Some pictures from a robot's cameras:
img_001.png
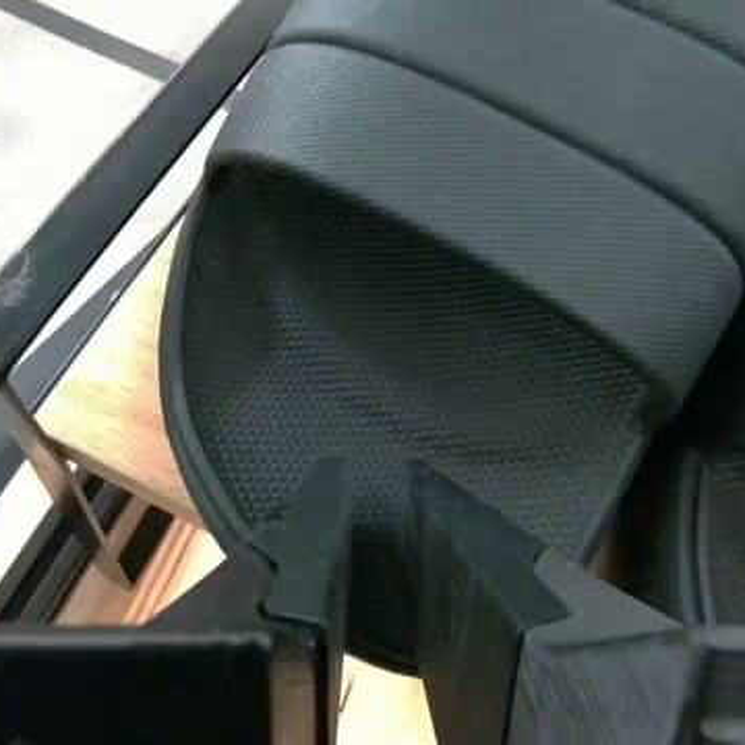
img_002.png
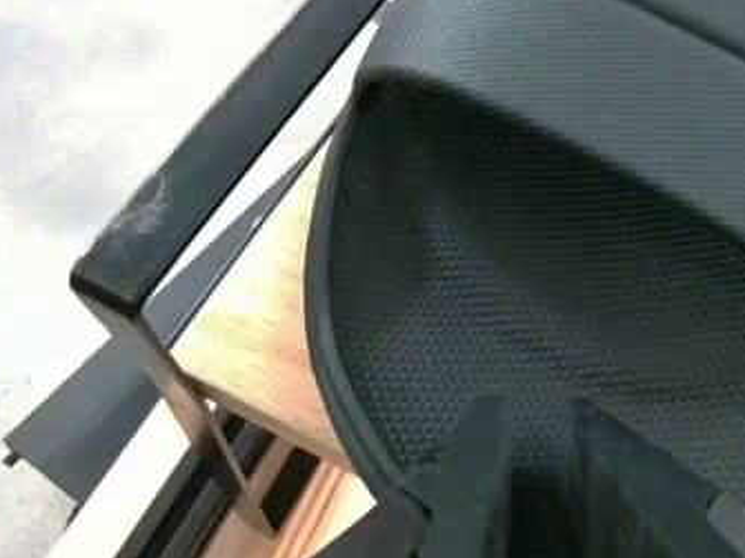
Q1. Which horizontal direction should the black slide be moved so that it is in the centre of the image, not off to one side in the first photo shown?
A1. left

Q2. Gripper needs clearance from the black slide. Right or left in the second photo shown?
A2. left

